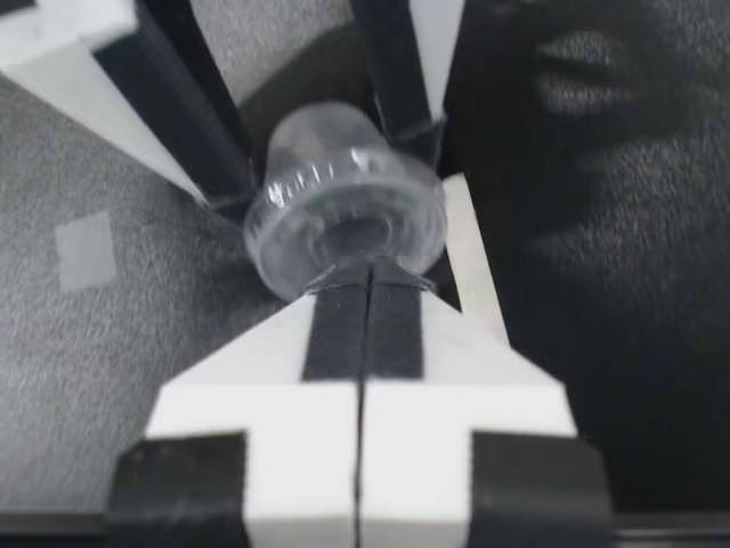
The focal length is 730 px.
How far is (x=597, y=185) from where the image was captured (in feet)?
0.584

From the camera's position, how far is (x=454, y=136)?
0.190 meters

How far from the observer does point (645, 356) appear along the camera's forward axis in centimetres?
16.8

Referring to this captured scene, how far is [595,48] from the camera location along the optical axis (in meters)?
0.184

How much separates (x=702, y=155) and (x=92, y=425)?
17.4 cm

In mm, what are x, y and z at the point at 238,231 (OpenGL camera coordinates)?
(-34, 15, -202)

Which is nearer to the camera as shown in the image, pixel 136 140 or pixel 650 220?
pixel 136 140

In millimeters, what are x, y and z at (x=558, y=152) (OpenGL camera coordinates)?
(49, 33, -182)

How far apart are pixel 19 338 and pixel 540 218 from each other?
15.3cm

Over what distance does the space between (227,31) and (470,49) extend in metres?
0.073

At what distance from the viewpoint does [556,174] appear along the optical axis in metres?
0.181

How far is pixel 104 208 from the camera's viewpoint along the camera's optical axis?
21.5cm

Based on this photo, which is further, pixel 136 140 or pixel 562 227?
pixel 562 227

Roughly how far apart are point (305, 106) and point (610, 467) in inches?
4.82

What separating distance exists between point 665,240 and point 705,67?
44mm

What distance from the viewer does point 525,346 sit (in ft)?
0.575

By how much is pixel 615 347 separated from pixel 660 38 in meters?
0.078

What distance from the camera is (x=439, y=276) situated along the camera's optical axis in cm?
18.3

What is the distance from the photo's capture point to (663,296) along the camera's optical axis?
0.169m

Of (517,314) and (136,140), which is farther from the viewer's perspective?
(517,314)

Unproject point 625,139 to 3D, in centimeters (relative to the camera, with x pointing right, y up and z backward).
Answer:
(6.5, 3.6, -17.8)
